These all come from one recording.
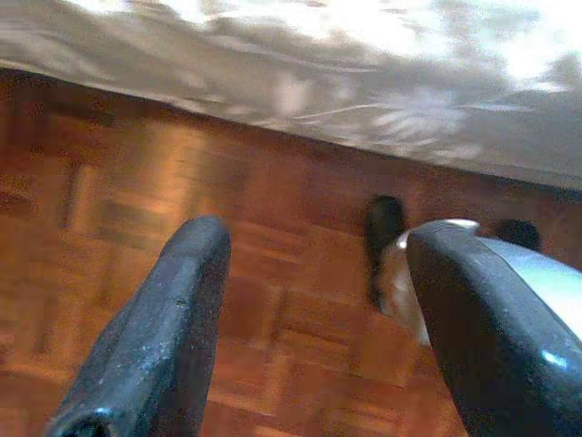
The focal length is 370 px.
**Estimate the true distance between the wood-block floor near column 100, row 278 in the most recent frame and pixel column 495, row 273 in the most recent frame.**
77.3 cm

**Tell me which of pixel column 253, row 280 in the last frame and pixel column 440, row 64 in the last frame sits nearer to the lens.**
pixel column 440, row 64 in the last frame

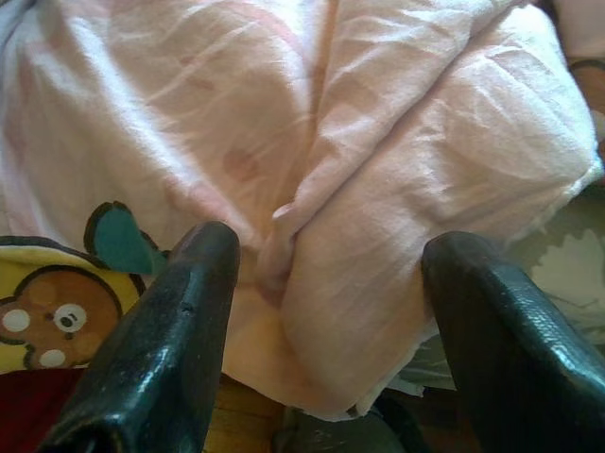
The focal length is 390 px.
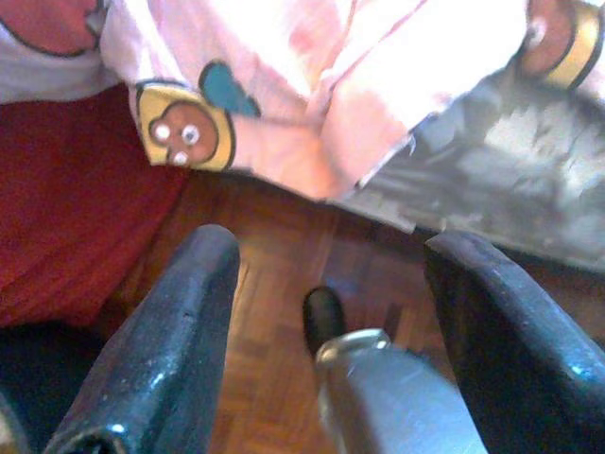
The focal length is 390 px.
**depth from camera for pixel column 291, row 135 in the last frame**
26.3 cm

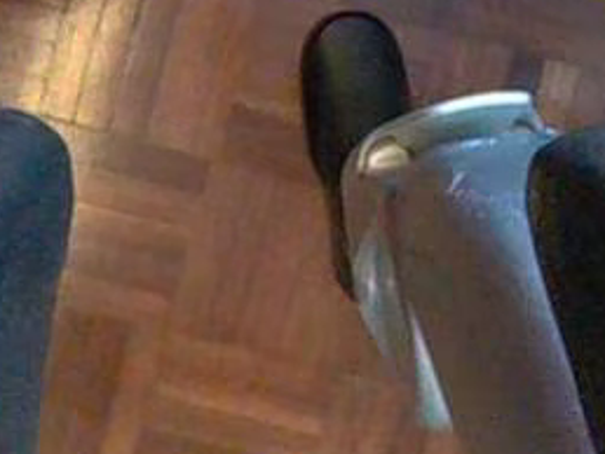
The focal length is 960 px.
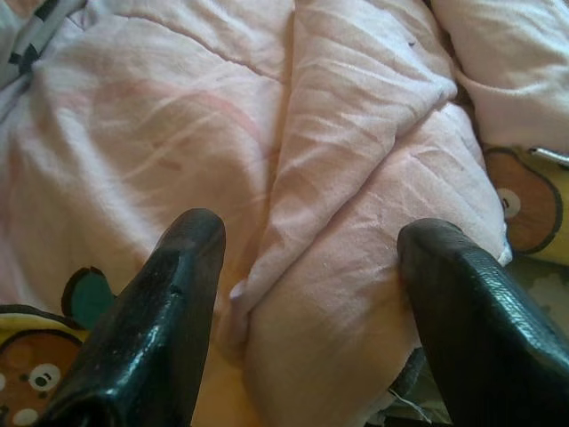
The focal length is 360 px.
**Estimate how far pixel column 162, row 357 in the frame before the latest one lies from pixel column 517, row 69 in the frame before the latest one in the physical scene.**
32.6 cm

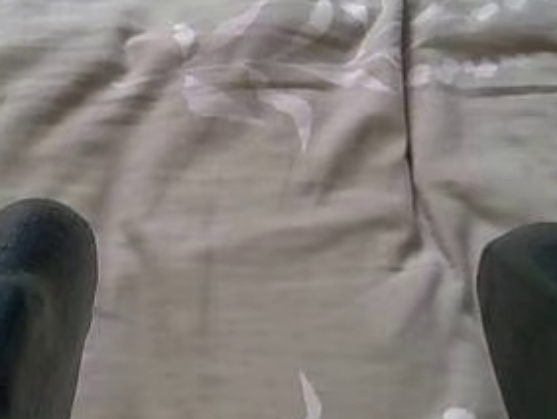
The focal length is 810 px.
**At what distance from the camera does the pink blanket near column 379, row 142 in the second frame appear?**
10.3 cm

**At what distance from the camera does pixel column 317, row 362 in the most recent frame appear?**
31.6 cm

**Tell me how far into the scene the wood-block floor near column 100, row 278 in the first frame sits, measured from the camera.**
71.3 cm

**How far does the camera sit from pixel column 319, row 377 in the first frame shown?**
71.0 cm

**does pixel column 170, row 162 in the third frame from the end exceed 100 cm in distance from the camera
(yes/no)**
no

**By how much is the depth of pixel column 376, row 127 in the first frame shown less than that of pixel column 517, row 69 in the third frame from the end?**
30.7 cm

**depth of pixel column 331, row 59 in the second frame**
12.9 cm

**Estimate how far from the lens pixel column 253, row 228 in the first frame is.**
67.1 cm

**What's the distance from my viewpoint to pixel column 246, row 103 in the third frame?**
26.3 cm

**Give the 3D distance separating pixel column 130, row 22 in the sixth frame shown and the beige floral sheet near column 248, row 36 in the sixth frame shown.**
6.2 cm

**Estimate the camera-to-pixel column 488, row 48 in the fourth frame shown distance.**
64.9 cm

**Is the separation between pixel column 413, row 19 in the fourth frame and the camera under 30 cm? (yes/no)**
no

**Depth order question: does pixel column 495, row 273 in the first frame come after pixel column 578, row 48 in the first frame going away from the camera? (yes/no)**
no

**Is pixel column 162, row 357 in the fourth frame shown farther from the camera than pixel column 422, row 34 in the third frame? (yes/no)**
yes

